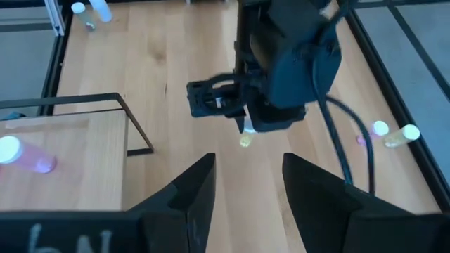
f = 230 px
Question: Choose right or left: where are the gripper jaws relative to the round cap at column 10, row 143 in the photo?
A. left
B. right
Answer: B. right

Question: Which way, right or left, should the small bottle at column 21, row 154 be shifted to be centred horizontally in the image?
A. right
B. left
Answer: A. right

